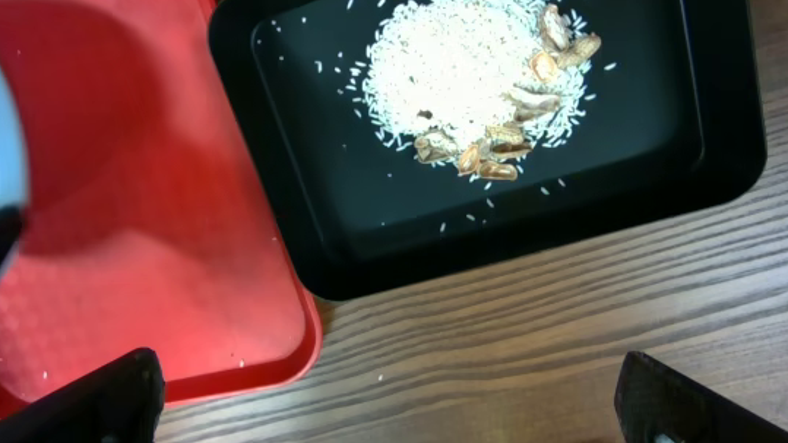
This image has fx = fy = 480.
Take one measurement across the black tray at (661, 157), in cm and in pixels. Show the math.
Actual size ~ 27.0 cm
Edge pixels: (249, 146), (748, 21)
Size in pixels = sqrt((748 - 249)**2 + (146 - 21)**2) = 514 px
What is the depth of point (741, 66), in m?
0.241
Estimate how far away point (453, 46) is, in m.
0.278
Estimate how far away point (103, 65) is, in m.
0.305
